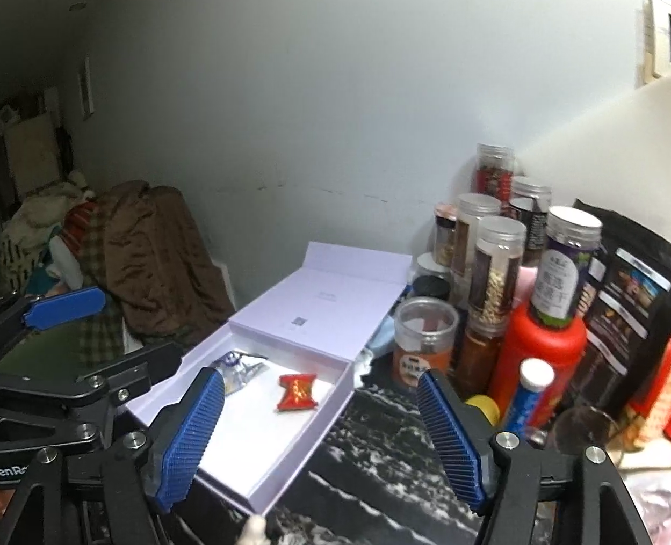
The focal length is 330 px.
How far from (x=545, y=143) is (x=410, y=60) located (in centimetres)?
25.4

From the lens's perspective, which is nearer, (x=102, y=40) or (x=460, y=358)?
(x=460, y=358)

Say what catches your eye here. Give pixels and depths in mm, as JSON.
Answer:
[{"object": "silver packet", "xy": [242, 367], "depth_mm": 454}, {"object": "red snack packet", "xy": [297, 391], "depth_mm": 406}, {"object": "open lilac box", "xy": [273, 485], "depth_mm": 286}]

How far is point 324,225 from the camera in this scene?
0.73m

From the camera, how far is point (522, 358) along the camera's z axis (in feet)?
1.00

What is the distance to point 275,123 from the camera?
2.243ft

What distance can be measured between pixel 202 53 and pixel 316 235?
62.0cm

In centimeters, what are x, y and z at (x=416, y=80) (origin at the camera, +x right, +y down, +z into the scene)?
(13.7, -31.9, 47.3)

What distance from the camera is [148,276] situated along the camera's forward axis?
82.6cm

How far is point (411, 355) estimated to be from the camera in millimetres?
404

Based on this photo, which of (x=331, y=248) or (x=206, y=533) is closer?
(x=206, y=533)

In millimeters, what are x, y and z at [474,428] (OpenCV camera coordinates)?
(40, 44, 80)

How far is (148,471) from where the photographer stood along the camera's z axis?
0.199 feet

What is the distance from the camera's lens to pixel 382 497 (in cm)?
29.5

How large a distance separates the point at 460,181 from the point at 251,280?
69.6 cm

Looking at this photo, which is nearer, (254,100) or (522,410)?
(522,410)

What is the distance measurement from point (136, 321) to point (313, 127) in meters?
0.69

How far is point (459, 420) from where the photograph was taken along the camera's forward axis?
3.33 inches
